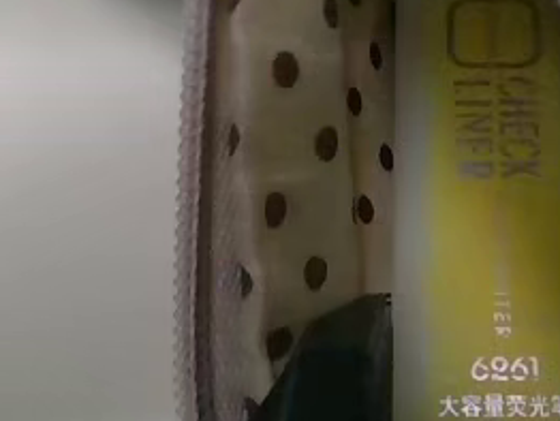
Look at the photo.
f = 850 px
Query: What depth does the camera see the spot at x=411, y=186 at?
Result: 9.0cm.
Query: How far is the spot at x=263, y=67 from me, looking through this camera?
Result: It's about 8.4cm away.
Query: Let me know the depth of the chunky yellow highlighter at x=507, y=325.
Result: Looks like 8.1cm.
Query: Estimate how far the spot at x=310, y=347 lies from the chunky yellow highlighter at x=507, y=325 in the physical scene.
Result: Roughly 1.9cm.
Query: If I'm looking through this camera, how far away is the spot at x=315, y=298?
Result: I'd say 8.6cm.
